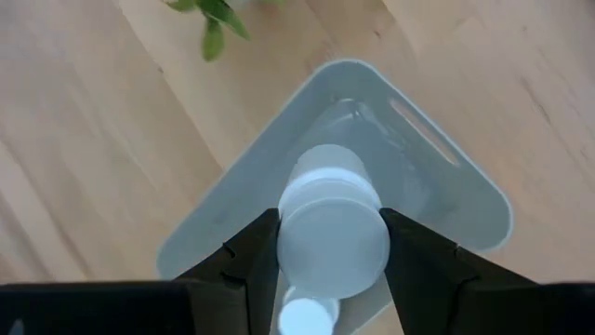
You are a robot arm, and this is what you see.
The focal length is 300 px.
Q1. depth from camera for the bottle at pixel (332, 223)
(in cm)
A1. I'd say 8.9 cm.

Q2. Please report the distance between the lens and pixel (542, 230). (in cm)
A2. Estimated at 22.3 cm.

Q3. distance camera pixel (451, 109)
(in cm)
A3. 23.0 cm, roughly.

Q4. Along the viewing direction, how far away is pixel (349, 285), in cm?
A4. 9.3 cm or so.

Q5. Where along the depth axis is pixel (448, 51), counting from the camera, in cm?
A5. Depth: 22.7 cm.

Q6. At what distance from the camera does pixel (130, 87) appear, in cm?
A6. Somewhere near 28.4 cm.

